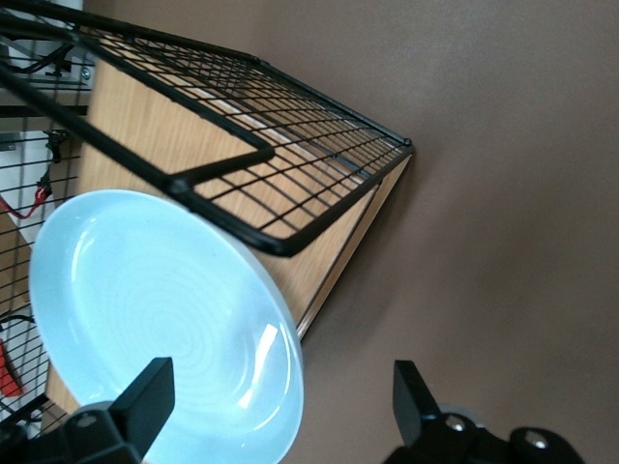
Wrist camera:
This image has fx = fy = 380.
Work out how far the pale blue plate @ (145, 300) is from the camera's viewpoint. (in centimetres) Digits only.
22.2
